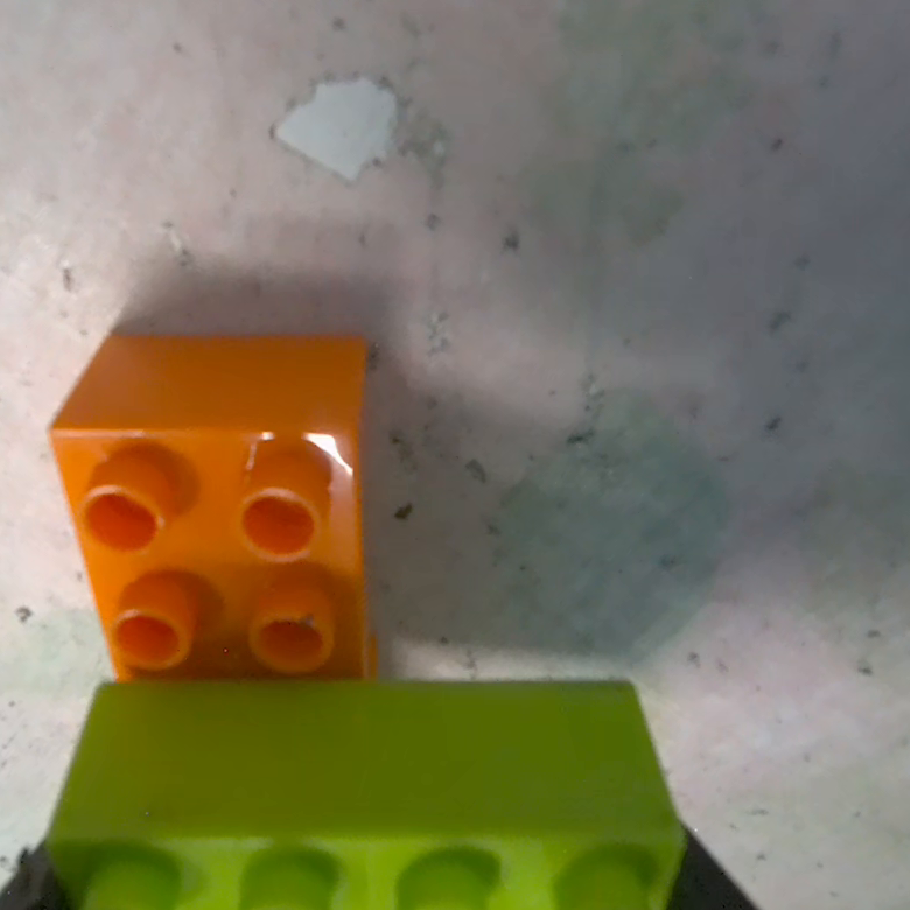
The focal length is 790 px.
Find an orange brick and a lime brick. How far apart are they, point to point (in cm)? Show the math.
Orange brick: pixel (218, 503), depth ≈ 8.0 cm
Lime brick: pixel (368, 804), depth ≈ 7.6 cm
Offset in the image plane ≈ 3.1 cm
Depth offset = 8.0 - 7.6 = 0.4 cm
Total distance = √(offset in the image plane² + depth offset²) = √(3.1² + 0.4²) = 3.1 cm
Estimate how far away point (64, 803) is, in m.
0.08
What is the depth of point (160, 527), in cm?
7.8
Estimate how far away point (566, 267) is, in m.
0.09
